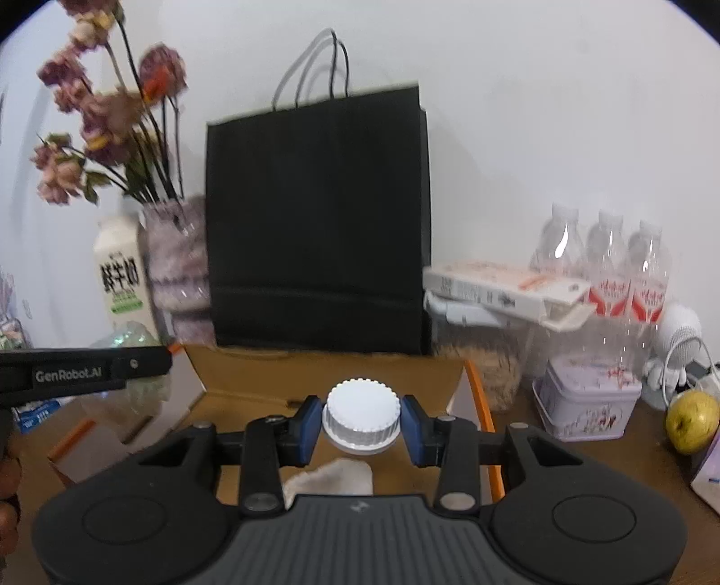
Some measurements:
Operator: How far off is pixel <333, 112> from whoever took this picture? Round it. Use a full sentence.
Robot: The camera sees pixel <333, 112> at a depth of 11 inches.
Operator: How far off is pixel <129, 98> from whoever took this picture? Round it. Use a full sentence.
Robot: The camera sees pixel <129, 98> at a depth of 9 inches.
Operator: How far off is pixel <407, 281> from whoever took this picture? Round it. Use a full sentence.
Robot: The camera sees pixel <407, 281> at a depth of 12 inches.
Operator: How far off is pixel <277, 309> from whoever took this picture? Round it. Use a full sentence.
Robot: The camera sees pixel <277, 309> at a depth of 14 inches.
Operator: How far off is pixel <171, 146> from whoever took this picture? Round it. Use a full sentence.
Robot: The camera sees pixel <171, 146> at a depth of 15 inches.
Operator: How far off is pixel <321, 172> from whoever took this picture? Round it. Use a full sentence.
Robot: The camera sees pixel <321, 172> at a depth of 12 inches.
